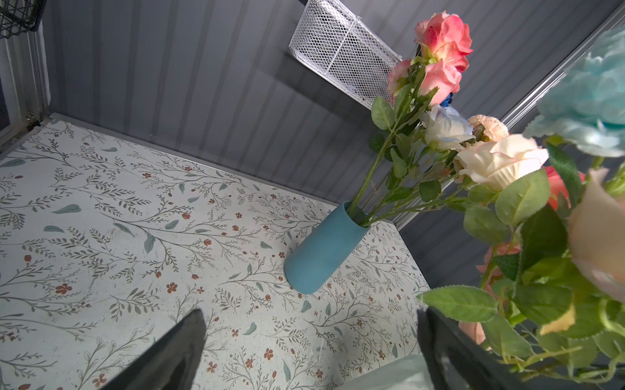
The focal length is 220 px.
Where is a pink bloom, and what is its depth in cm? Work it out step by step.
Location: (443, 77)
Edge pixels: (425, 69), (449, 93)
Size in the image = sqrt((449 - 425)^2 + (93 - 69)^2) = 34 px
Actual size ≈ 4.8 cm
Depth = focal length * actual size / size in the image = 220 * 4.8 / 34 = 31.1 cm
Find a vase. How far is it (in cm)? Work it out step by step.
Location: (322, 252)
Edge pixels: (309, 235), (341, 263)
Size in the image = sqrt((341 - 309)^2 + (263 - 235)^2) = 43 px
Actual size ≈ 8.4 cm
Depth = focal length * actual size / size in the image = 220 * 8.4 / 43 = 43.0 cm
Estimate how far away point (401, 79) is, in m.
0.402
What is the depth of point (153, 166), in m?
0.512
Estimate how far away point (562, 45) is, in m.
0.636
